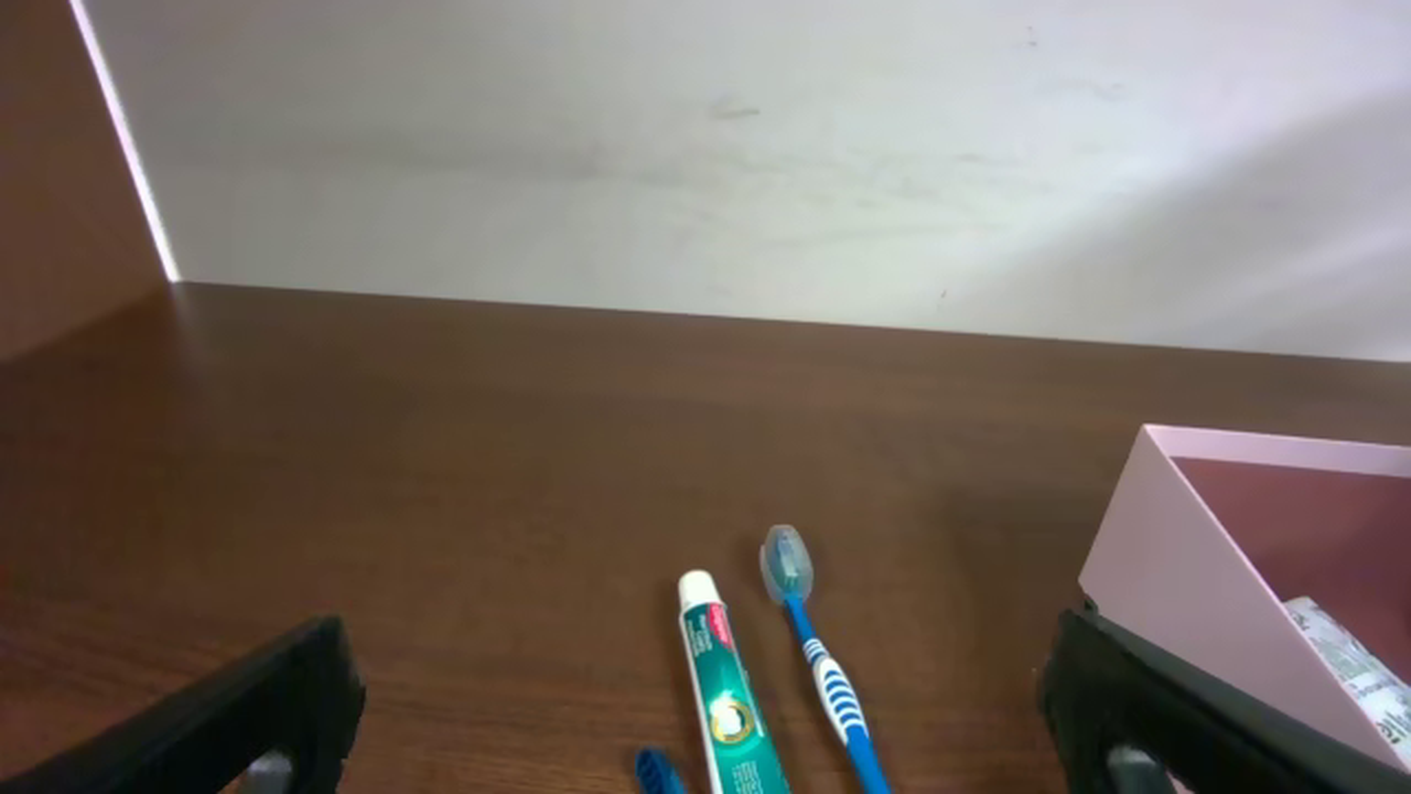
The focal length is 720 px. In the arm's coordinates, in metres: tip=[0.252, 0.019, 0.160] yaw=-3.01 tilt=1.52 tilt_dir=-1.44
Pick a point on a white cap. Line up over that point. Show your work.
White cap: at (697, 594)
Spot straight below the gripper: below the image
Offset right in the image ≈ 0.002 m
Offset up in the image ≈ 0.162 m
Image right, in the arm's axes = (cos(yaw), sin(yaw)) = (cos(-3.01), sin(-3.01)) = (-0.991, -0.131)
Image up, in the arm's axes = (-sin(yaw), cos(yaw)) = (0.131, -0.991)
Move = offset right × image right + offset up × image up = 0.002 × (-0.991, -0.131) + 0.162 × (0.131, -0.991) = (0.019, -0.161) m
New position = tip + move = (0.252, 0.019) + (0.019, -0.161) = (0.271, -0.142) m
Distance to move = √(0.019² + (-0.161)²) = 0.162 m
Lined up before the move (within 0.02 m)? 0.162 ≥ 0.02, so no
